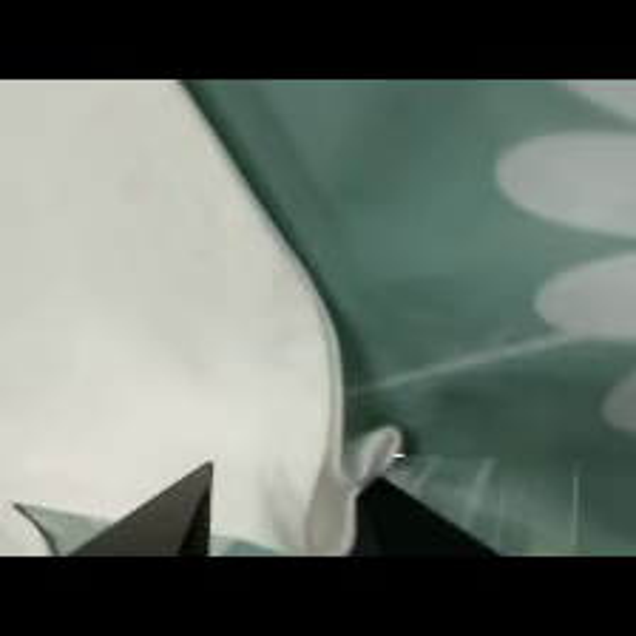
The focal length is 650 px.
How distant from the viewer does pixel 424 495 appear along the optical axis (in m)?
0.188

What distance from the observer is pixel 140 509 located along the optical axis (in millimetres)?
154

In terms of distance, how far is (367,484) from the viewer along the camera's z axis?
0.179m

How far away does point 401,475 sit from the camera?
0.185 meters

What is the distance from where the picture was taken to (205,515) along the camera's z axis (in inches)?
7.06

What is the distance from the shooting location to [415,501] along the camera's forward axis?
0.161 meters
